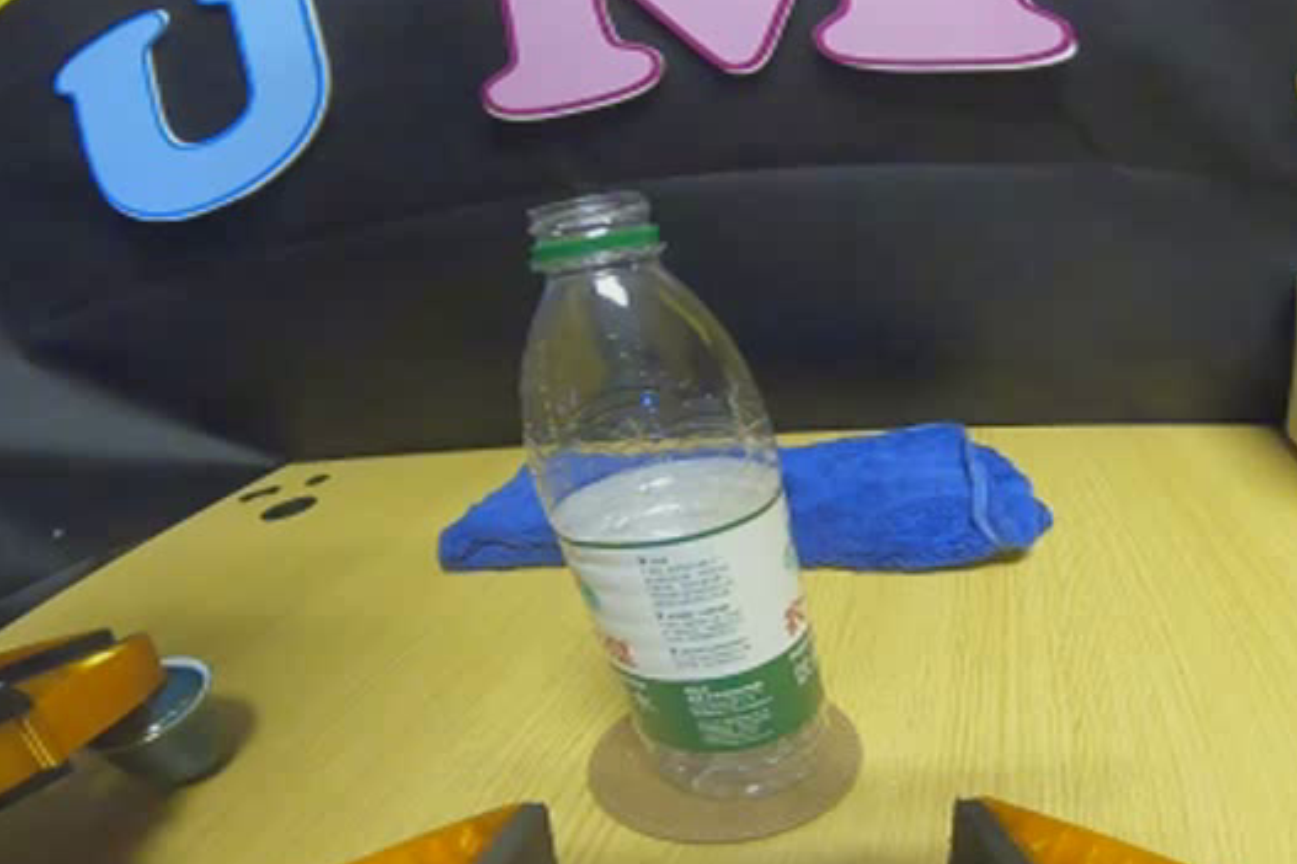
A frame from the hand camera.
Query: Width of the bottle greater than 6 inches? Write 1 for yes and 0 for no.
Result: 0
Query: Hey, which is nearer the camera, the bottle or the towel?
Result: the bottle
